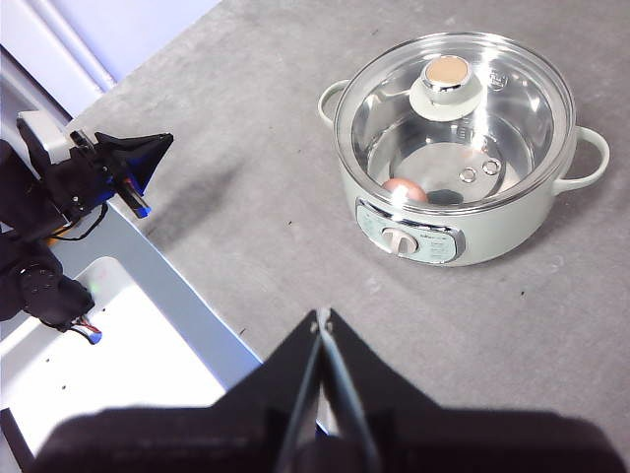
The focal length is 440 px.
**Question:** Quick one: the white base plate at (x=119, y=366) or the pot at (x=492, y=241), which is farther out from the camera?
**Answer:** the white base plate

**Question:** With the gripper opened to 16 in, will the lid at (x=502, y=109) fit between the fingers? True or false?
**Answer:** true

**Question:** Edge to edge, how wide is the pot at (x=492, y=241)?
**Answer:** 0.249 m

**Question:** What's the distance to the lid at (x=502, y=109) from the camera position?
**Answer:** 0.515 m

